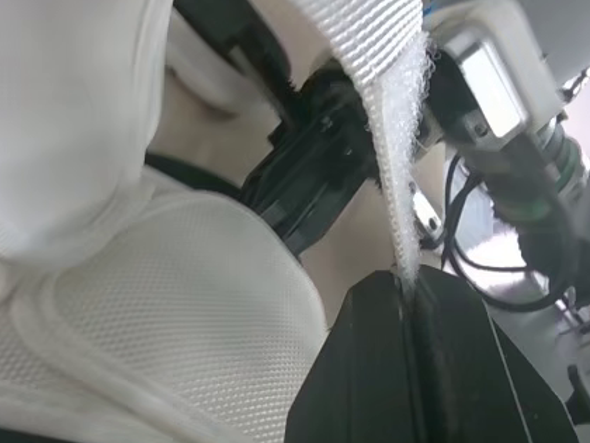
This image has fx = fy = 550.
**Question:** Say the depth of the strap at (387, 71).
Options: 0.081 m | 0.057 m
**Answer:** 0.081 m

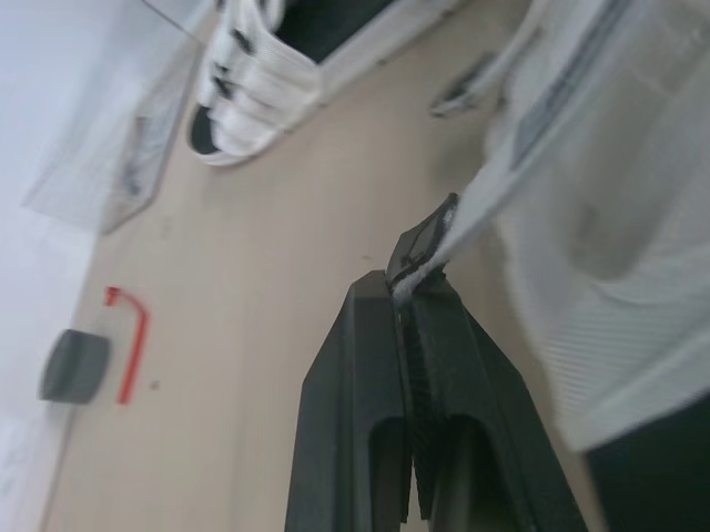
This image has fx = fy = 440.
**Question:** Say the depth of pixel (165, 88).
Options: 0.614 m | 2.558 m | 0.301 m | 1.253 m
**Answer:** 0.614 m

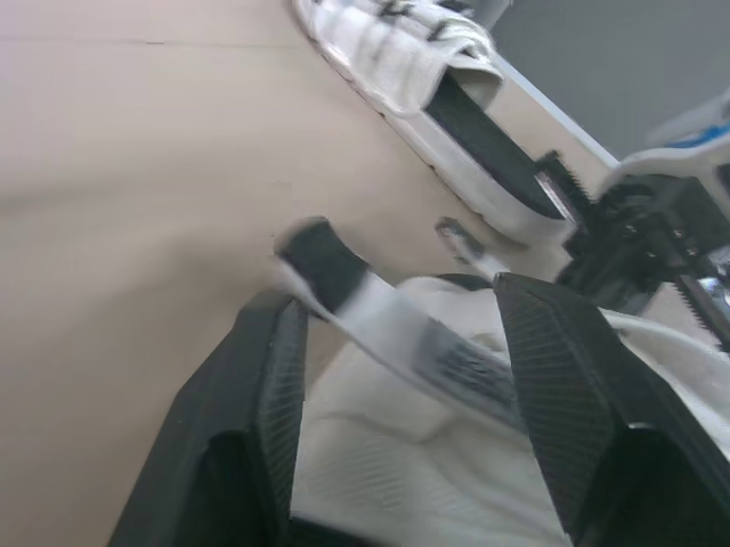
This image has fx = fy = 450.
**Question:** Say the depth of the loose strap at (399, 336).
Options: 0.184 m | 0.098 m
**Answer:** 0.098 m

